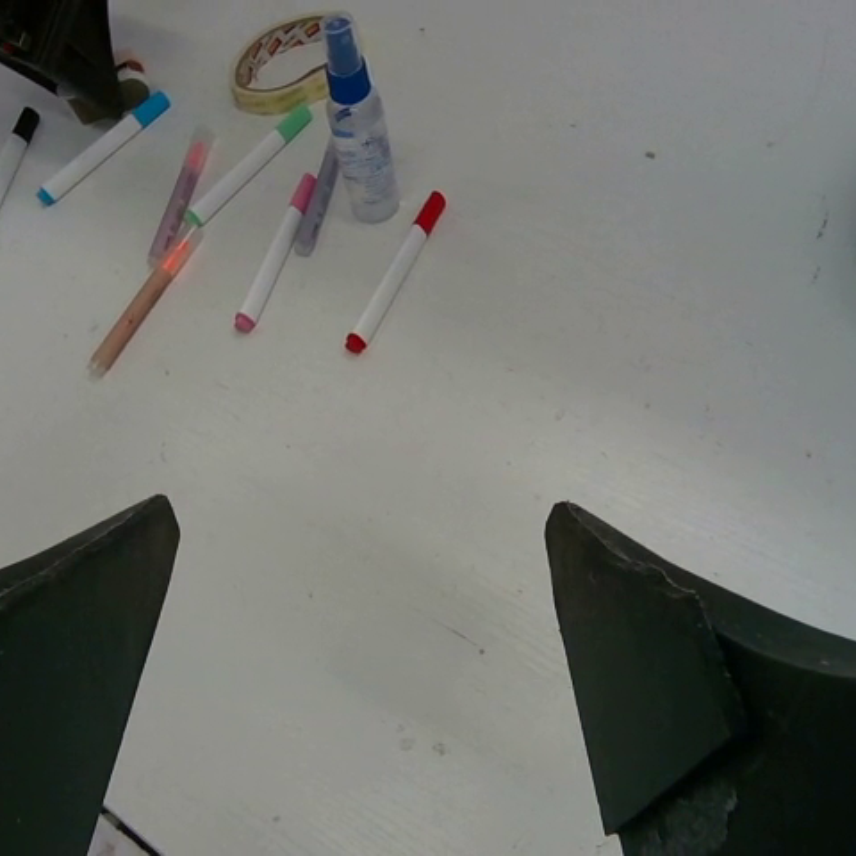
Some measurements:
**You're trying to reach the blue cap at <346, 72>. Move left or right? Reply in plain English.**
The blue cap at <346, 72> is positioned to the gripper's left.

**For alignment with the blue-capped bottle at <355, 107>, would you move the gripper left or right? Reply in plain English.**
The side of the gripper that the blue-capped bottle at <355, 107> is on is the left.

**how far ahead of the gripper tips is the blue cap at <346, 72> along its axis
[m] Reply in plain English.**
To be level with the blue cap at <346, 72>, the gripper must still advance 0.294 m.

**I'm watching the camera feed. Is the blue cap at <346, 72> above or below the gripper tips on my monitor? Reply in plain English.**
The blue cap at <346, 72> appears above the gripper tips in the picture.

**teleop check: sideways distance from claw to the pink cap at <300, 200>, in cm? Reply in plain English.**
The left-right offset of the pink cap at <300, 200> with respect to the end effector is 5.5 cm to the left.

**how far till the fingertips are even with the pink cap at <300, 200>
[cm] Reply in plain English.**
Measured along the approach axis, the fingertips are short of the pink cap at <300, 200> by 33.1 cm.

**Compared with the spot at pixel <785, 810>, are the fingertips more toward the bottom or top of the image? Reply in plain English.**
The fingertips are nearer the top of the image than the spot at pixel <785, 810>.

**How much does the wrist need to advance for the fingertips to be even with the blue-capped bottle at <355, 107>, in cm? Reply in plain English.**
Ignoring sideways offset, the blue-capped bottle at <355, 107> is ahead of the fingertips along the tool axis by 29.5 cm.

